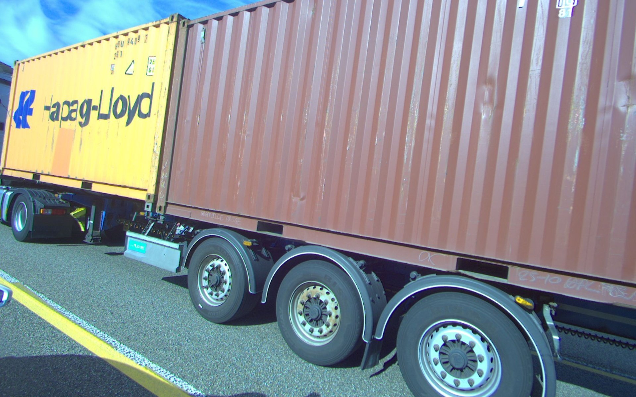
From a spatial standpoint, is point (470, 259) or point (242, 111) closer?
point (470, 259)

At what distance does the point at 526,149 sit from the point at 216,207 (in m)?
3.19

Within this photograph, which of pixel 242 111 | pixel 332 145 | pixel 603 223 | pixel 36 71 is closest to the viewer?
pixel 603 223

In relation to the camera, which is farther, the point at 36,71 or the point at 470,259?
the point at 36,71

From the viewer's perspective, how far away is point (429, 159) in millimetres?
2682

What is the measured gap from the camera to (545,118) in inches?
90.4

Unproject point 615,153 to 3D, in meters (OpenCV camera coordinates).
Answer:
(1.90, -0.33, 2.09)

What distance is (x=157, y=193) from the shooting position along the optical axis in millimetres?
4472

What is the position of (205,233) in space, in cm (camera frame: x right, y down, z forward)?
(-141, 31, 405)

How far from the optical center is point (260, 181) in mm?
3578

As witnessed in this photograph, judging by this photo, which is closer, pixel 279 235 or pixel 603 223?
pixel 603 223

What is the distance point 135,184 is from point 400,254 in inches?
157

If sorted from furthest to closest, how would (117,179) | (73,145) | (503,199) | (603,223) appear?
(73,145) > (117,179) > (503,199) > (603,223)

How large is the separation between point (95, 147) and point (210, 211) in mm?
3027

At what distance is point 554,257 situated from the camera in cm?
224

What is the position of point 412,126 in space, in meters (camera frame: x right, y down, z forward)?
(0.79, -0.67, 2.79)

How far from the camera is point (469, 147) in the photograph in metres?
2.56

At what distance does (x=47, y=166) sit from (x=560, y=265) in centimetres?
812

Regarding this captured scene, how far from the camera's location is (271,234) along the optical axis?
3763 mm

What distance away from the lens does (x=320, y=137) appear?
324 centimetres

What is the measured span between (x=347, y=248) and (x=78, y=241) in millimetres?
7244

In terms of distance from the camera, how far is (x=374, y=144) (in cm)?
296

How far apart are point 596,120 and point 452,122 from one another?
2.90ft
